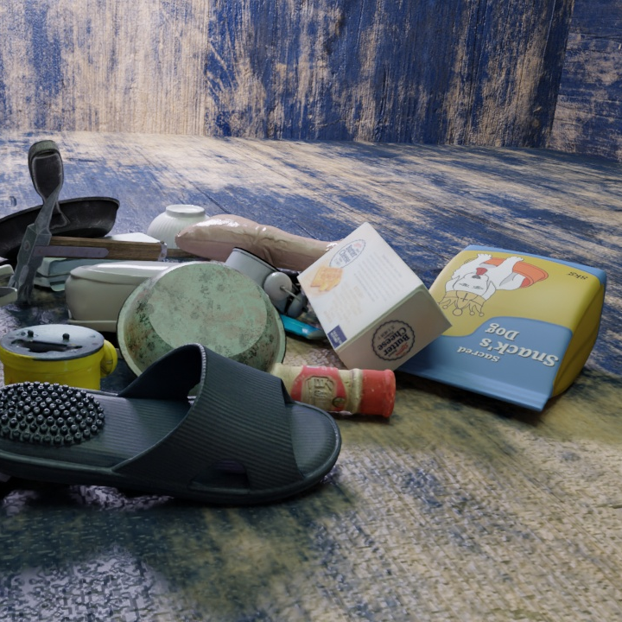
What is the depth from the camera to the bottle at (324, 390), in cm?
68.9
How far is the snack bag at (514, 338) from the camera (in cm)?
79.7
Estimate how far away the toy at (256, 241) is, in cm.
102.4
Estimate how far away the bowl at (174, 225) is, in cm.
121.2
